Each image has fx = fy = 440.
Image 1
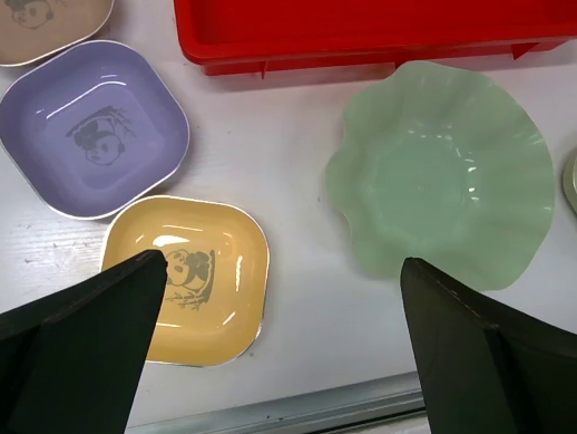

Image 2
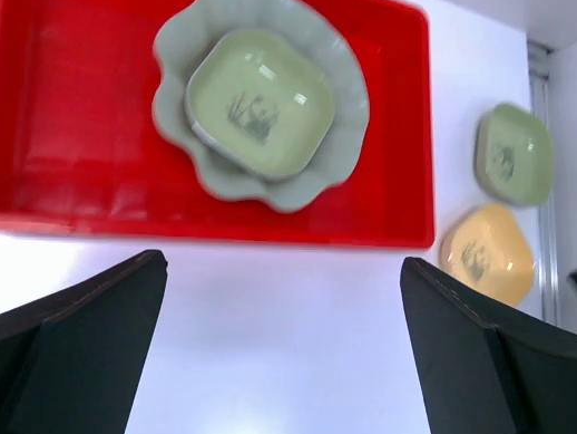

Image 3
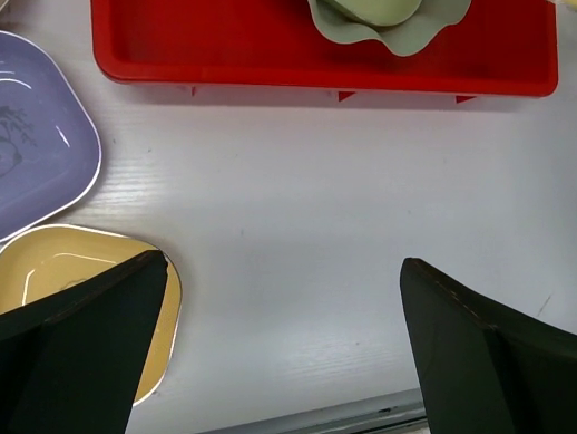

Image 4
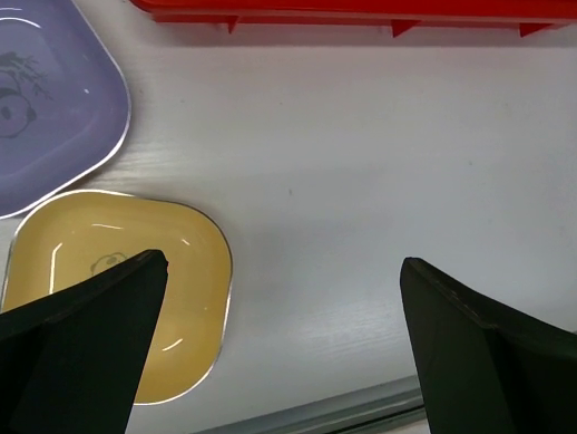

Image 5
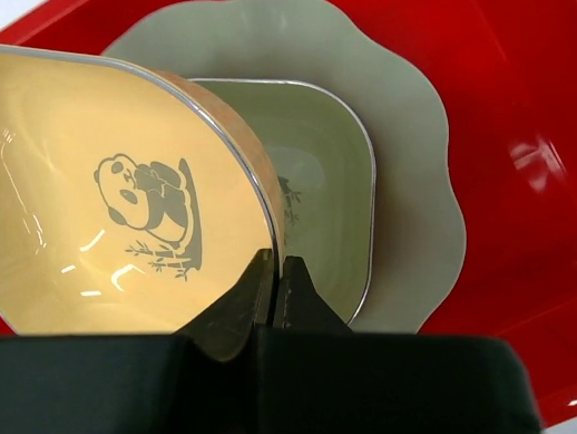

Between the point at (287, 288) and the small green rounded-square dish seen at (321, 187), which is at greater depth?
small green rounded-square dish seen at (321, 187)
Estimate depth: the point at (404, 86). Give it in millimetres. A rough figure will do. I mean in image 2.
532
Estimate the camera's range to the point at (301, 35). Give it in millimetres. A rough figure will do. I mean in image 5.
216
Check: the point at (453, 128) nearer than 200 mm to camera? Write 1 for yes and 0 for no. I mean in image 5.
0
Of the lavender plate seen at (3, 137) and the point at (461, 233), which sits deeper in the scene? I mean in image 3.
point at (461, 233)
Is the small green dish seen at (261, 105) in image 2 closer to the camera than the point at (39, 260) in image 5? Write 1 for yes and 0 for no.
0
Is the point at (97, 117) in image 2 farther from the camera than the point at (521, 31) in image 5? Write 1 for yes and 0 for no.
1
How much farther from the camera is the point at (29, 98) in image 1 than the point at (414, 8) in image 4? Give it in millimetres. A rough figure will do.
86
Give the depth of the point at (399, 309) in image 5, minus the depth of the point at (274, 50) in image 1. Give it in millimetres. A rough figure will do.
-161
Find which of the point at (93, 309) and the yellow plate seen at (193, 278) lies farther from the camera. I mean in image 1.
yellow plate seen at (193, 278)
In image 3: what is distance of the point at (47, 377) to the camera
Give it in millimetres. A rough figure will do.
83
